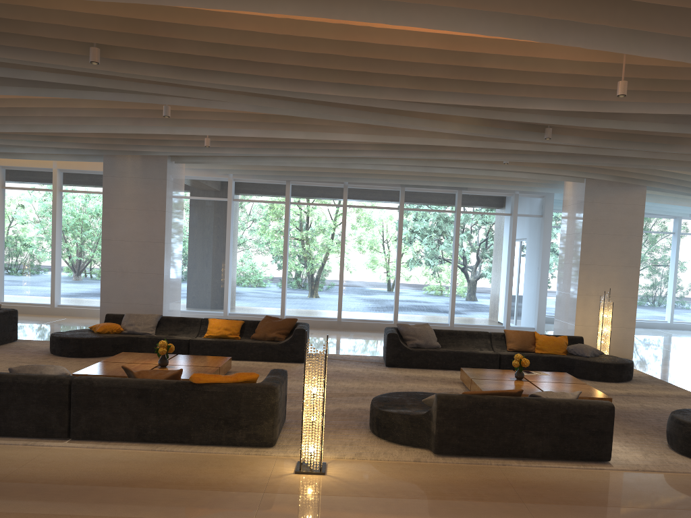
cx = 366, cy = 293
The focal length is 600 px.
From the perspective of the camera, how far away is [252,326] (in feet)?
34.3

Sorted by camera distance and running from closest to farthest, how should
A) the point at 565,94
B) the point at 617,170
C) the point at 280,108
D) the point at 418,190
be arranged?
the point at 565,94 < the point at 280,108 < the point at 617,170 < the point at 418,190

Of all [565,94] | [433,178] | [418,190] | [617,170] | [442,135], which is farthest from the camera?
[418,190]

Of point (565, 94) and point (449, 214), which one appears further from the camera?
point (449, 214)

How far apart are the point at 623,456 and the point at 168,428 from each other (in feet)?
14.2

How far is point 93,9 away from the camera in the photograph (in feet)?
17.2

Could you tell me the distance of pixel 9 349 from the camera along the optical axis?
384 inches

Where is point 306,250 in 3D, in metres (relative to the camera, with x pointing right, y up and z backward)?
(-1.46, 1.05, -14.63)

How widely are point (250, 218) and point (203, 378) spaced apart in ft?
31.3

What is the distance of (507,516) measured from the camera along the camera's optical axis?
4.36 meters

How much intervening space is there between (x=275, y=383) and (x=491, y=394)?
205 centimetres

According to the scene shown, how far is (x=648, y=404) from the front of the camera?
813cm

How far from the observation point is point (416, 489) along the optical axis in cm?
478

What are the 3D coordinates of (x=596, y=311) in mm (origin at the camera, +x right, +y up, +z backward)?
(4689, -362, -12203)

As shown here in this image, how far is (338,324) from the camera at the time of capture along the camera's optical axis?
14551 mm

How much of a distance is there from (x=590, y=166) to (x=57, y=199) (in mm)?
11927

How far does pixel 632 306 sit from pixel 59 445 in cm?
1074

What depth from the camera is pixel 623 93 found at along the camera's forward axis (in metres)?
5.74

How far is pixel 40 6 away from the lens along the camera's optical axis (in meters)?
5.17

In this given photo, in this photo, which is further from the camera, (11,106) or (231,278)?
(231,278)

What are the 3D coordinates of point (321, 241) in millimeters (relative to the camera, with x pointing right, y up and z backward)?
(-1092, 1282, -14630)

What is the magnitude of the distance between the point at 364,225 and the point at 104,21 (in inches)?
376

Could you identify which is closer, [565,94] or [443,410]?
[443,410]
